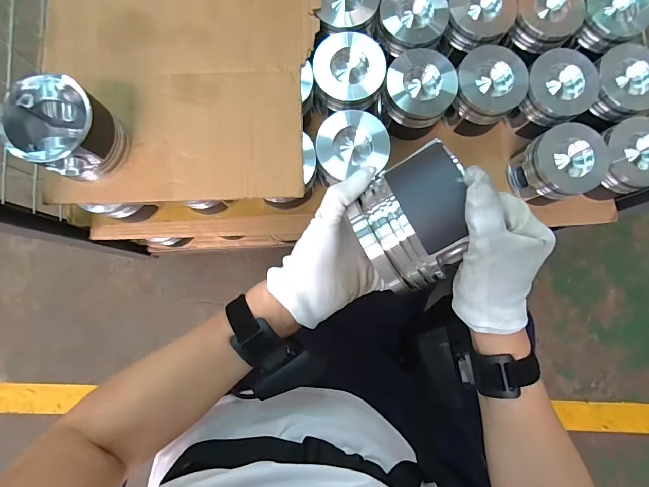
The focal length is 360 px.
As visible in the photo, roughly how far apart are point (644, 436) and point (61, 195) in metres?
1.461

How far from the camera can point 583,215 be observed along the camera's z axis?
651 mm

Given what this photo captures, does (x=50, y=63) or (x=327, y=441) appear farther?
(x=50, y=63)

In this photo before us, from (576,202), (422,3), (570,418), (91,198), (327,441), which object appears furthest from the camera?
(570,418)

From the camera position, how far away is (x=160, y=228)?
0.636 m

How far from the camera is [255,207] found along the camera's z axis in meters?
0.632

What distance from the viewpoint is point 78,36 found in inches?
21.45

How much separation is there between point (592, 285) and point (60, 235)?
1.269m

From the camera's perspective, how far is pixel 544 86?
1.912 ft

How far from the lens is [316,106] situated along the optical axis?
637mm

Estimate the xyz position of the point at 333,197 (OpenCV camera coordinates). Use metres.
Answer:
(0.008, -0.039, 0.312)

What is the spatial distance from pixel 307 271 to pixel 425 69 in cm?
42.2

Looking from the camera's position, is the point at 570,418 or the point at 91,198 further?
the point at 570,418

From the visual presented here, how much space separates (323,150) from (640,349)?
107.4 cm

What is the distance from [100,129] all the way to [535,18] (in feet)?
2.269

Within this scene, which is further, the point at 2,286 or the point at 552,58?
the point at 2,286

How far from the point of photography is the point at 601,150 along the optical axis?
56.2 cm

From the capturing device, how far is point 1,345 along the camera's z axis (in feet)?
3.252

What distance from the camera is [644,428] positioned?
980 millimetres

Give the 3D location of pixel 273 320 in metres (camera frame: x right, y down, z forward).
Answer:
(-0.045, 0.068, 0.318)

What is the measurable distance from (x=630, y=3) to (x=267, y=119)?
0.622 m

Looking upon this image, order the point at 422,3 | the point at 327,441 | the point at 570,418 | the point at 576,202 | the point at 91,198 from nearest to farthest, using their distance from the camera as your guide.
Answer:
the point at 327,441 → the point at 91,198 → the point at 422,3 → the point at 576,202 → the point at 570,418

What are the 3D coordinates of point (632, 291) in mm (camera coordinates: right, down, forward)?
(872, 136, 1023)
